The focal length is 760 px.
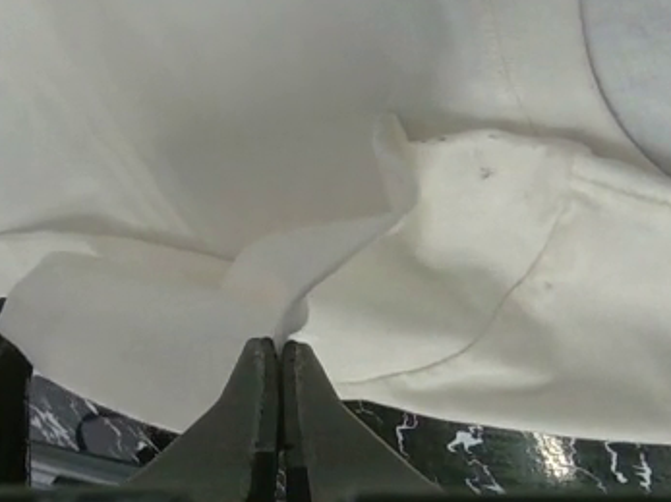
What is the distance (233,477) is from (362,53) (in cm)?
16.6

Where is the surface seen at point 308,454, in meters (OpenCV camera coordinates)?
(-0.003, 0.024, 0.089)

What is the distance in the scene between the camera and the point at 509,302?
256 millimetres

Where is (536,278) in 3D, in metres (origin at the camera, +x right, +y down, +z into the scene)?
(0.064, 0.009, 0.246)

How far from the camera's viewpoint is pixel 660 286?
22.7 cm

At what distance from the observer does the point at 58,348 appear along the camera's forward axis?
25.7 cm

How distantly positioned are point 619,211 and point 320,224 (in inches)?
4.24

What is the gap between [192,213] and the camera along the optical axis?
1.045ft

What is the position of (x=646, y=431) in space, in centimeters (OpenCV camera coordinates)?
(10.5, 6.1, 26.2)

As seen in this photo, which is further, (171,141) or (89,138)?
(89,138)

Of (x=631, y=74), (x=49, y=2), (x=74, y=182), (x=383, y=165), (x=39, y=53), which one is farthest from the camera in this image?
(x=74, y=182)

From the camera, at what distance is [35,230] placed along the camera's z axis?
15.70 inches

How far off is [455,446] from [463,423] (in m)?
0.020

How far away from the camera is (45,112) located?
0.324 metres

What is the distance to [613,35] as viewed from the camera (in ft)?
0.611

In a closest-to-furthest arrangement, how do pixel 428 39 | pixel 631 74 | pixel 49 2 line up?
pixel 631 74 → pixel 428 39 → pixel 49 2

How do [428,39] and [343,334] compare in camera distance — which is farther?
[343,334]

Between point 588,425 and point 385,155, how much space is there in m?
0.122

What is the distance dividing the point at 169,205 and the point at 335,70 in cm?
12.1

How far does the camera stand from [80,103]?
30.6cm

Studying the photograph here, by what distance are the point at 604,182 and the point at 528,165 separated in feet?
0.069

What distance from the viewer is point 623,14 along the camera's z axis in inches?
7.16

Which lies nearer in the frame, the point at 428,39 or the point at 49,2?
the point at 428,39
